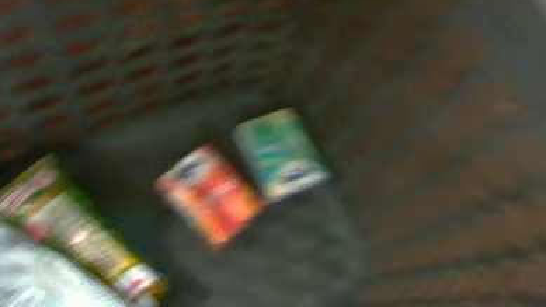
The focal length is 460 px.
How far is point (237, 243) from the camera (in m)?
0.400
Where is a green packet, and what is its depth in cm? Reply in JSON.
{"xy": [40, 202], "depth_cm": 34.6}
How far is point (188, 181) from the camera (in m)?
0.373
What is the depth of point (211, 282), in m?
0.384
